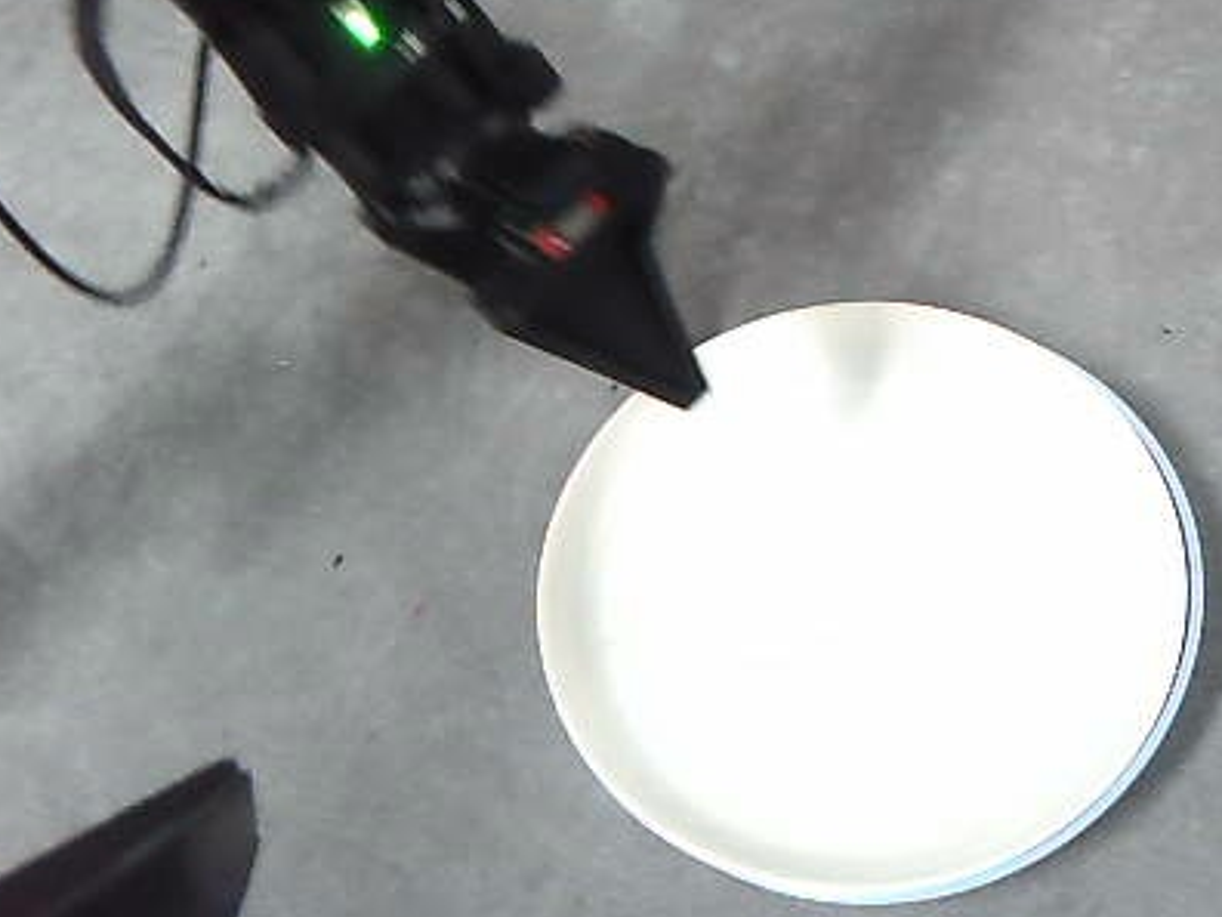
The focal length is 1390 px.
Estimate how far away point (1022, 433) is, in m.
0.471
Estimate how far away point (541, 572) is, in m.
0.467
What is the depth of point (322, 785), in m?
0.477
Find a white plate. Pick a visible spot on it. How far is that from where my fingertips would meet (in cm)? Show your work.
Where the fingertips would meet: pixel (776, 802), depth: about 12.3 cm
White plate: pixel (868, 603), depth: about 46.0 cm
Forward = object depth - fingertip depth = 46.0 - 12.3 = 33.7 cm
Right of the fingertips: about 3.3 cm
Down from the fingertips: about 1.5 cm
Total distance = sqrt(forward^2 + right^2 + down^2) = sqrt(33.7^2 + 3.3^2 + 1.5^2) = 33.9 cm
